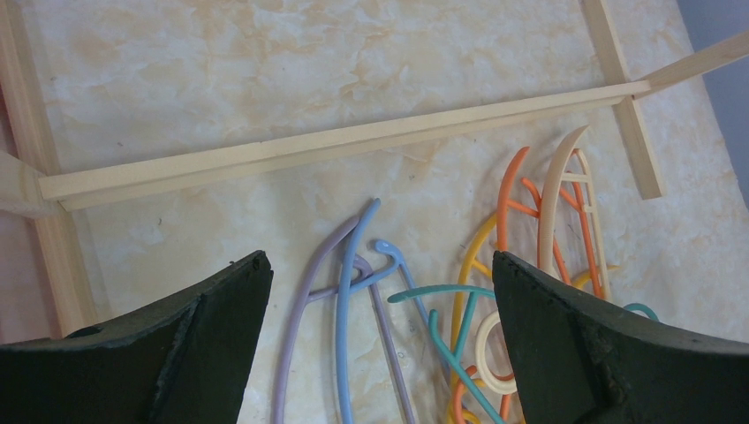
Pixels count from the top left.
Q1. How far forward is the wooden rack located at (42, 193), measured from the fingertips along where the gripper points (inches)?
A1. 2.4 inches

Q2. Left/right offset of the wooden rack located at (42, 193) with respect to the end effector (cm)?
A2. left by 18.9 centimeters

